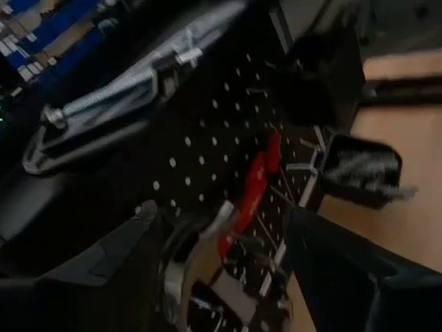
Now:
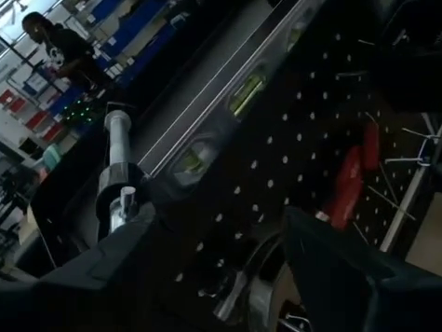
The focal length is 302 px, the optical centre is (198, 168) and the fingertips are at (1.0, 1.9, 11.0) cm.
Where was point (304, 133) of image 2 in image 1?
[219, 139]
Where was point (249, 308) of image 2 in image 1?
[164, 291]
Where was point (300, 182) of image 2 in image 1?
[214, 180]
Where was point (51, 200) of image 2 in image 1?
out of view
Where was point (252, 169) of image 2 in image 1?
[172, 167]
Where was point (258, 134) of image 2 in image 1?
[176, 135]
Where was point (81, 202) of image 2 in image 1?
out of view
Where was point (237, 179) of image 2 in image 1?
[156, 176]
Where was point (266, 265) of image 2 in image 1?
[181, 250]
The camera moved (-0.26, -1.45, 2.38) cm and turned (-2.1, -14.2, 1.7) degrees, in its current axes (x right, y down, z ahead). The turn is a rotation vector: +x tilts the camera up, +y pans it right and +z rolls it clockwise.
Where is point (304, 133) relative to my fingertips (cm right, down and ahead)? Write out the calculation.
Match in image 1: (219, 139)
Lens distortion: small
With the camera's turn undone = (219, 139) rotated by (2.1, 14.2, -1.7) degrees = (296, 124)
Disparity in y = 124 - 133 = -9 px, too small to triangulate
Estimated depth ≈ 33.2 cm
Right of the camera ≈ 11.8 cm
Down from the camera ≈ -3.8 cm
Offset = (right, down, depth) - fingertips = (11.8, -3.8, 33.2) - (1.0, 1.9, 11.0) = (10.8, -5.7, 22.2) cm
Would the fingertips close on that exact spot? no
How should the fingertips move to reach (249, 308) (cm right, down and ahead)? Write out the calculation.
Match in image 1: (164, 291)
Lens distortion: small
With the camera's turn undone = (164, 291) rotated by (2.1, 14.2, -1.7) degrees = (243, 279)
Disparity in y = 279 - 308 = -29 px
Pixels from centre = 279 - 168 = 111 px
Depth = (focal length · move down - pixels from centre · move ahead) / disparity = (302 · (-1.45) - 111 · 2.38) / (-29) = (-437.9 - 264.18) / (-29) = -702.08 / (-29) = 24.2 cm
Right of the camera = (x - centre x) · depth / focal length = (249 - 198) · 24.2 / 302 = 4.1 cm
Down from the camera = (y - centre y) · depth / focal length = (308 - 168) · 24.2 / 302 = 11.2 cm
Offset = (right, down, depth) - fingertips = (4.1, 11.2, 24.2) - (1.0, 1.9, 11.0) = (3.1, 9.3, 13.2) cm
Would the fingertips close on that exact spot? no
